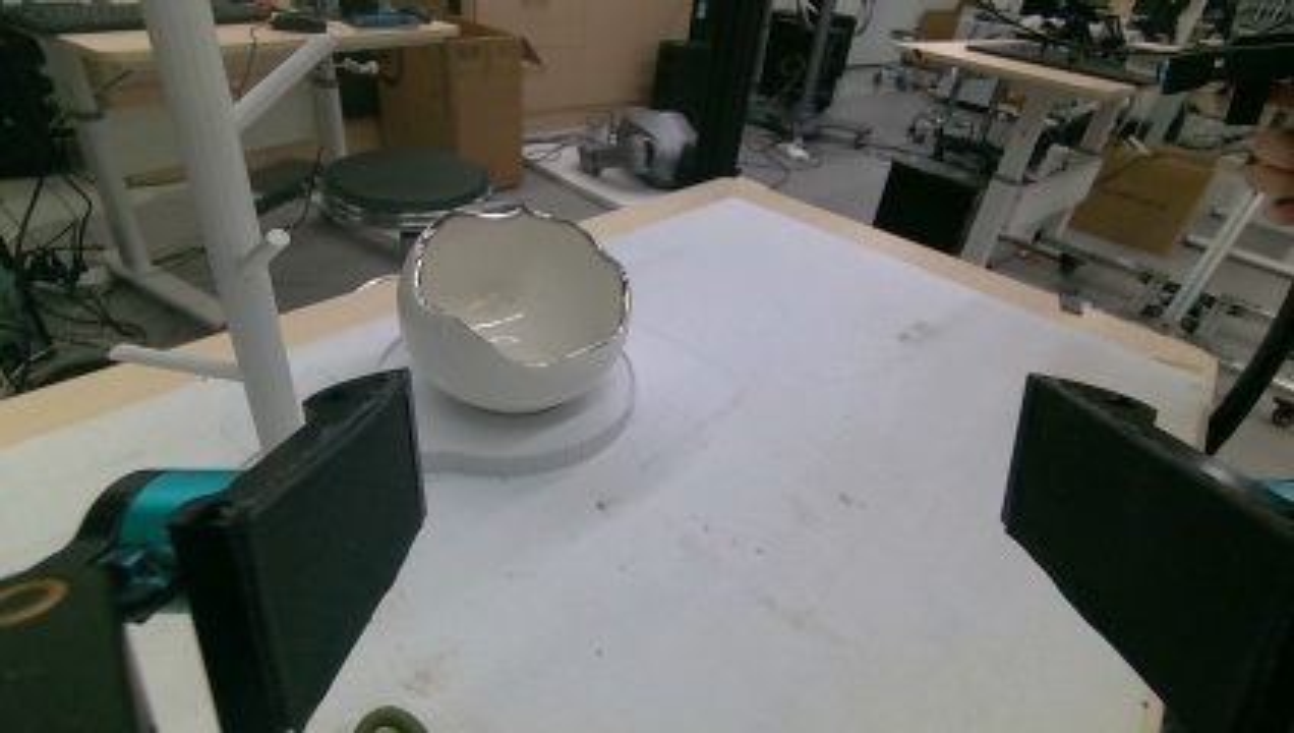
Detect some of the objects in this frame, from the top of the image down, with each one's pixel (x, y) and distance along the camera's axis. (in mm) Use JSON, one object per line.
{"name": "black computer tower", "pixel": [788, 44], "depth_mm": 3834}
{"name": "black computer tower", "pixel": [682, 65], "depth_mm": 3141}
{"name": "cardboard box", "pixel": [462, 96], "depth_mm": 2260}
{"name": "white desk", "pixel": [99, 148], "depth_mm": 1492}
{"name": "black round stool", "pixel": [404, 190], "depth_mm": 1249}
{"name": "cardboard box", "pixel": [1136, 200], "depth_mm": 2582}
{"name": "black computer tower", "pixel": [929, 203], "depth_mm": 2197}
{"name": "white desk", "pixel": [1008, 206], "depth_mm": 2008}
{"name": "white ceramic bowl", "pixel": [517, 309], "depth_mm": 437}
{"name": "white round base", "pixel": [453, 435], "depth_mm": 380}
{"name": "white desk", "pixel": [795, 523], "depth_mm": 374}

